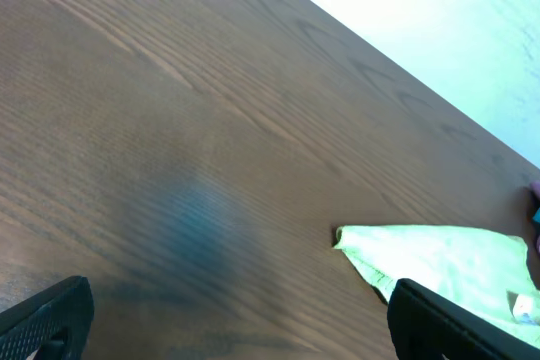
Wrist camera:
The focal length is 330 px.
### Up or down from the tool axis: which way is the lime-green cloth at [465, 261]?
down

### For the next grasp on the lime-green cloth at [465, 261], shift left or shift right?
right

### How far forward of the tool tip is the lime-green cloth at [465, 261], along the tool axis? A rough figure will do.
~23cm

